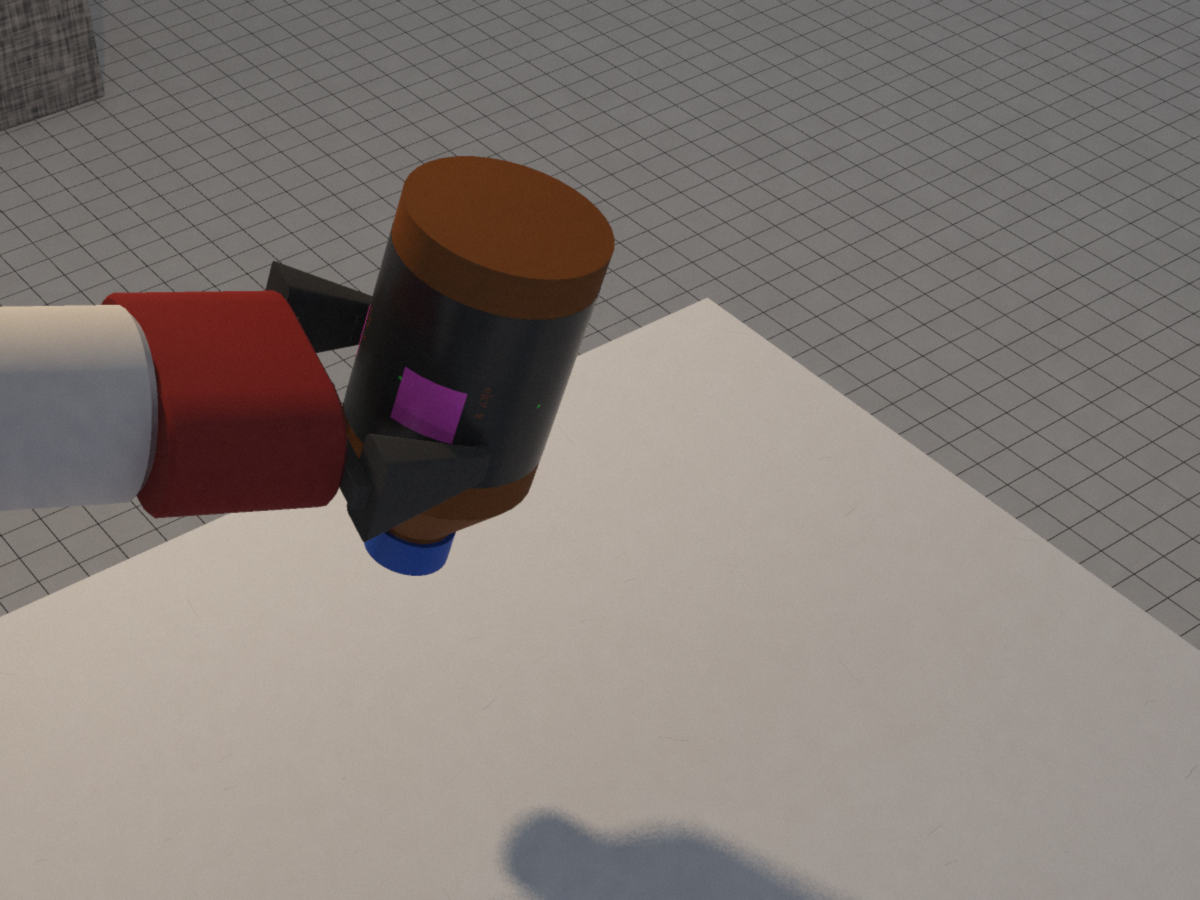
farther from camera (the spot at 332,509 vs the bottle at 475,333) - The spot at 332,509.
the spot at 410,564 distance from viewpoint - 72.5 centimetres.
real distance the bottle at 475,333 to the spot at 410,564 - 11.2 centimetres.
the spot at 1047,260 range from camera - 270.0 centimetres.
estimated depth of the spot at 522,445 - 68.2 centimetres.
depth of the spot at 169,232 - 276.3 centimetres.
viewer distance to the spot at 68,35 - 295.1 centimetres.
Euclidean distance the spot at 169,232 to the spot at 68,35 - 39.1 centimetres.
